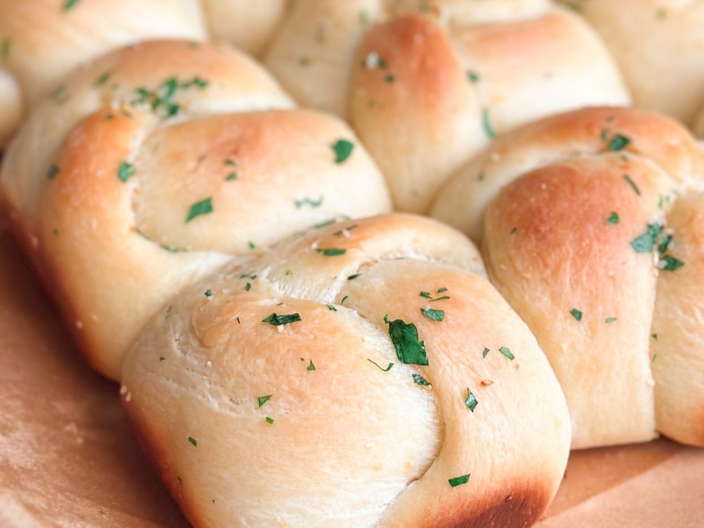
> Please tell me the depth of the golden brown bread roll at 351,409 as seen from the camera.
41.4 cm
